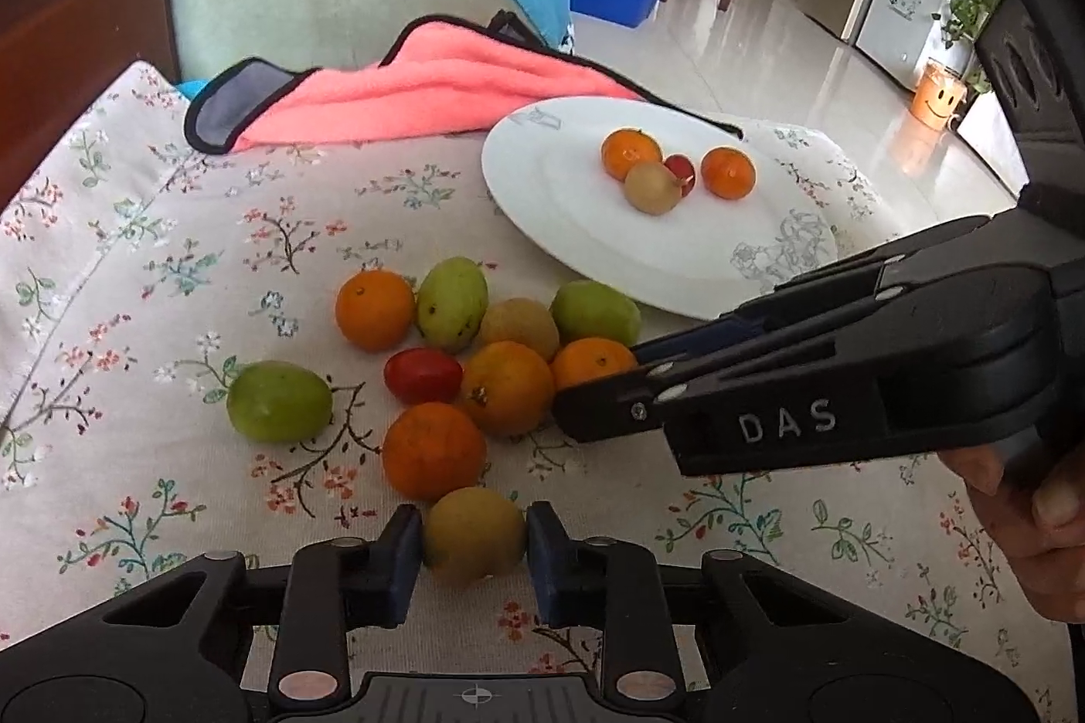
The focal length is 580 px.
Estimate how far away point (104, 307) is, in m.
0.22
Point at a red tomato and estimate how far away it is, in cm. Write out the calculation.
Pixel: (422, 375)
Edge pixels: (384, 378), (463, 372)
Size in the image = sqrt((463 - 384)^2 + (378 - 372)^2) = 79 px
Real size ≈ 2.7 cm
Depth = focal length * real size / size in the image = 580 * 2.7 / 79 = 19.8 cm
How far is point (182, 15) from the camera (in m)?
0.35
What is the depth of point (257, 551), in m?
0.16
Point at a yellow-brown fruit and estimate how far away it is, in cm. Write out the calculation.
Pixel: (474, 533)
Edge pixels: (474, 487), (474, 584)
Size in the image = 584 - 487 = 97 px
Real size ≈ 2.5 cm
Depth = focal length * real size / size in the image = 580 * 2.5 / 97 = 14.9 cm
